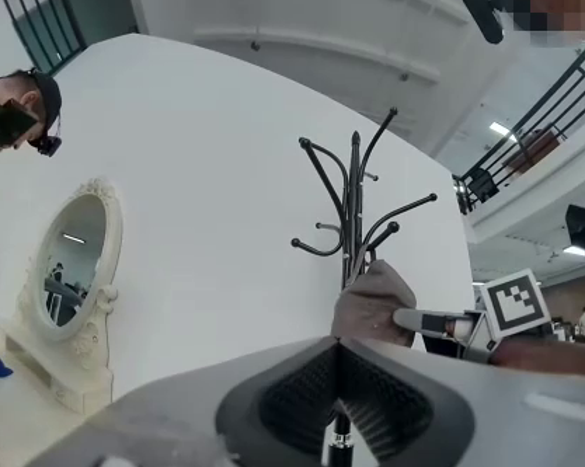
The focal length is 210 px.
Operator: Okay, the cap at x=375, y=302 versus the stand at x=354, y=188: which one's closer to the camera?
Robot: the cap
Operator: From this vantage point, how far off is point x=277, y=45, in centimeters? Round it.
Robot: 349 centimeters
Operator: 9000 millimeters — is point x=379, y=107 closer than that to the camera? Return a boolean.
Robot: true
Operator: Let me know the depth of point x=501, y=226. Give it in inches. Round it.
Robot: 80 inches
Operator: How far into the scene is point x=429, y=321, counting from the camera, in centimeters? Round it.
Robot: 23 centimeters
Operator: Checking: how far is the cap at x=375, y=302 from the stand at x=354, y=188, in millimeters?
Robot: 293 millimeters
